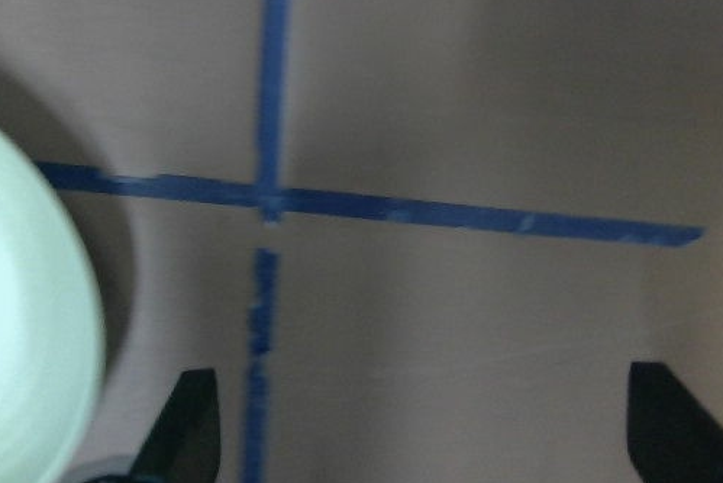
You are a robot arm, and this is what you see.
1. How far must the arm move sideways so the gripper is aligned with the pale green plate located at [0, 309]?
153 mm to the left
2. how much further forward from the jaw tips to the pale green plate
approx. 95 mm
